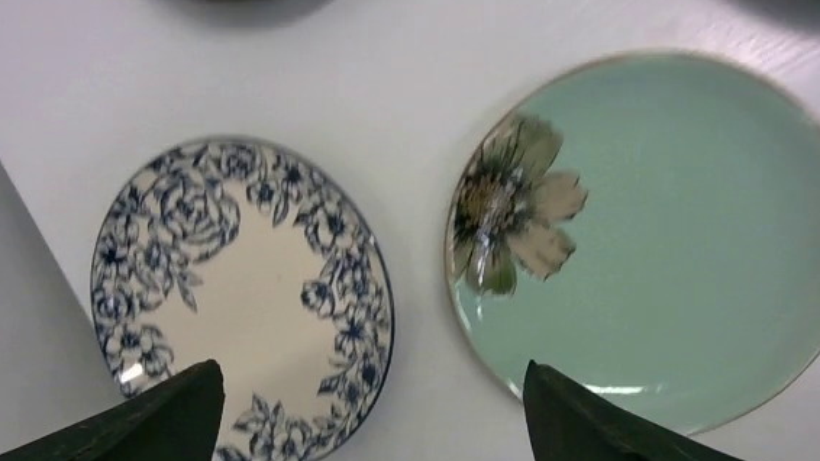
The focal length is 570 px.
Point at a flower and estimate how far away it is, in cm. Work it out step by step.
Position in the image: (509, 208)
Endpoints: (499, 293), (538, 119)
Span in pixels = sqrt((538 - 499)^2 + (293 - 119)^2) = 178 px
Real span ≈ 9.7 cm
Distance = focal length * real span / span in pixels = 570 * 9.7 / 178 = 31.1 cm
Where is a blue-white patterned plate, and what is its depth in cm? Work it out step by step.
Position in the image: (235, 258)
Endpoints: (118, 199), (375, 402)
Span in pixels = sqrt((375 - 118)^2 + (402 - 199)^2) = 328 px
Real span ≈ 21.4 cm
Distance = focal length * real span / span in pixels = 570 * 21.4 / 328 = 37.2 cm
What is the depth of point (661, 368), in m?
0.313
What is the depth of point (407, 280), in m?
0.348
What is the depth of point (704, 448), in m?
0.090
